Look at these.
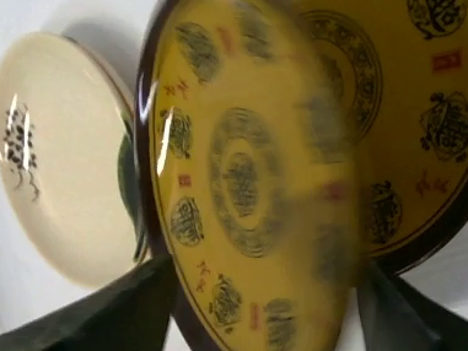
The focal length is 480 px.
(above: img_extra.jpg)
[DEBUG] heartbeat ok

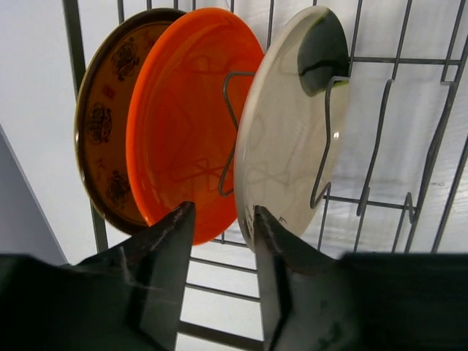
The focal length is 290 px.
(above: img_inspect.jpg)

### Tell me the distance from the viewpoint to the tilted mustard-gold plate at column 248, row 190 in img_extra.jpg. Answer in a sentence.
I'd say 16.3cm.

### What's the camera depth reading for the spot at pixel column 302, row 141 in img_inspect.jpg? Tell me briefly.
19.7cm or so.

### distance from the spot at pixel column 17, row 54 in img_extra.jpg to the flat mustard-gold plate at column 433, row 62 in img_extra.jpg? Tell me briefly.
Estimated: 25.1cm.

